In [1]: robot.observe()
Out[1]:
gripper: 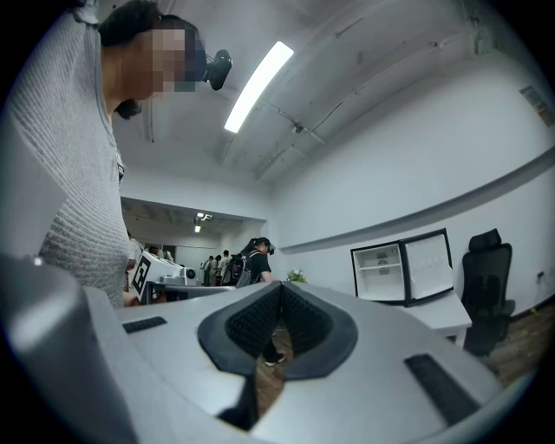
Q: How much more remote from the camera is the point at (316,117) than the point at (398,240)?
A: 1.06 meters.
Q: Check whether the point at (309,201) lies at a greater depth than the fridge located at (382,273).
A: Yep.
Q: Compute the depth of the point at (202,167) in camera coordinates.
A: 2.31 meters.
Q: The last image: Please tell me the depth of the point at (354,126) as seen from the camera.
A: 1.64 meters.
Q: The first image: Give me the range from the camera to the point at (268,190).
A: 3.14 meters.
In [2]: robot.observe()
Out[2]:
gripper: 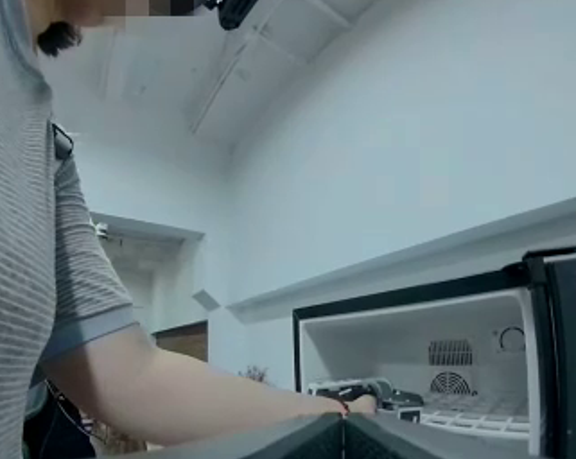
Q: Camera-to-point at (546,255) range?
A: 0.15 meters.
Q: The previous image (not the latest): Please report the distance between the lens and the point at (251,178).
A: 2.95 meters.
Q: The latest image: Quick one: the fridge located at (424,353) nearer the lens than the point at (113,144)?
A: Yep.
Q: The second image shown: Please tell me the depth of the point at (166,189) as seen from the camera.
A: 2.37 meters.
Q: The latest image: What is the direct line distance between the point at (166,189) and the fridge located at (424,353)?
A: 2.41 meters.
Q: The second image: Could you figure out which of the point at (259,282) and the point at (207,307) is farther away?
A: The point at (207,307).
